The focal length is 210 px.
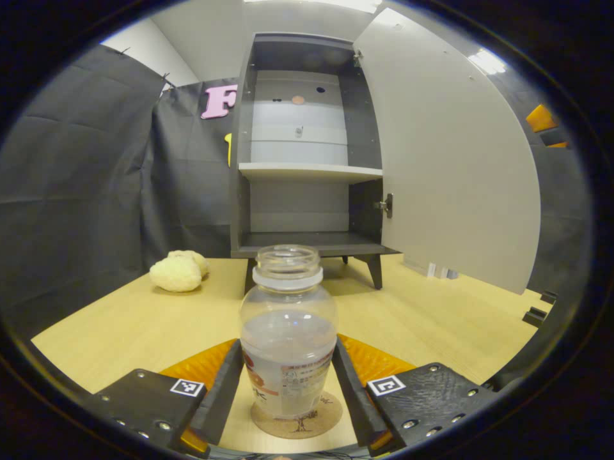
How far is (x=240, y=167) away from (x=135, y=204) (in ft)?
2.718

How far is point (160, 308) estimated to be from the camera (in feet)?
1.149

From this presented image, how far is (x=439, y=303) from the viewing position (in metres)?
0.425

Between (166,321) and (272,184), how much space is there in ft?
1.891

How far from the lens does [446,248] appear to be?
0.296 metres

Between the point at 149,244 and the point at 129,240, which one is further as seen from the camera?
the point at 149,244

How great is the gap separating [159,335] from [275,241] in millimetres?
399

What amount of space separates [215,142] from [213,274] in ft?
2.707

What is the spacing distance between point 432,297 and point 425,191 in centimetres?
33.9

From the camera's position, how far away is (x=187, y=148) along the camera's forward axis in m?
0.912

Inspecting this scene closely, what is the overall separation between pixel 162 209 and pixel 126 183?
0.888 ft

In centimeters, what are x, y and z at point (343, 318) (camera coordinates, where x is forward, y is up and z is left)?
(39.4, -21.2, -8.2)

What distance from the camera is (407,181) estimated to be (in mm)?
393

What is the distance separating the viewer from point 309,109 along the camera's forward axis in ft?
2.290

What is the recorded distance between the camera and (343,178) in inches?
22.29

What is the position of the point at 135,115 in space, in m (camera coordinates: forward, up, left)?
(0.701, 0.799, 0.988)

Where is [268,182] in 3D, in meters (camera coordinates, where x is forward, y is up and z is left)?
(0.671, 0.185, 0.127)

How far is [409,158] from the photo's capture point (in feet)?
1.224

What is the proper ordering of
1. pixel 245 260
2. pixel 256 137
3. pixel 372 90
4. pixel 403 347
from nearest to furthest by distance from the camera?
pixel 403 347
pixel 372 90
pixel 256 137
pixel 245 260

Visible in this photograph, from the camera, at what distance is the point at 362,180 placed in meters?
0.578

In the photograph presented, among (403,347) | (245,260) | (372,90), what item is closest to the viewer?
(403,347)

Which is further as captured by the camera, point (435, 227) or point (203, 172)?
point (203, 172)

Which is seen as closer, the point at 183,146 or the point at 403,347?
the point at 403,347
